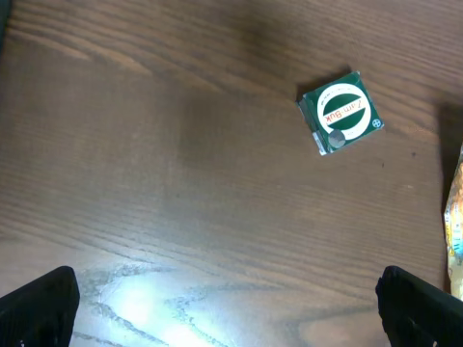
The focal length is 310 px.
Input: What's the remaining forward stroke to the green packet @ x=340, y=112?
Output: About 9.1 in.
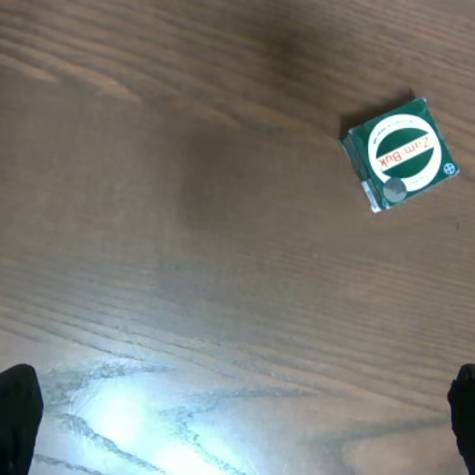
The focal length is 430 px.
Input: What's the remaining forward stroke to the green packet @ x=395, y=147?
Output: About 9.2 in.
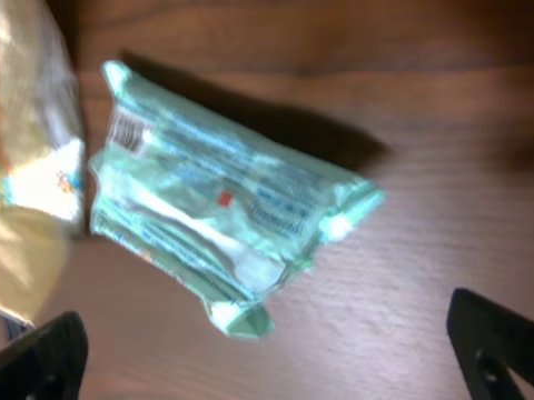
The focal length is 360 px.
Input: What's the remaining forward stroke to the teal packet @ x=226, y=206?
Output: About 1.8 in.
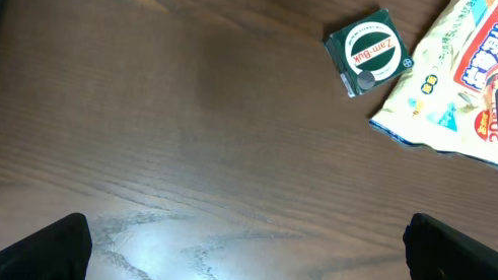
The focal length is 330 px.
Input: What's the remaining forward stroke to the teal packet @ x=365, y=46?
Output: About 9.2 in.
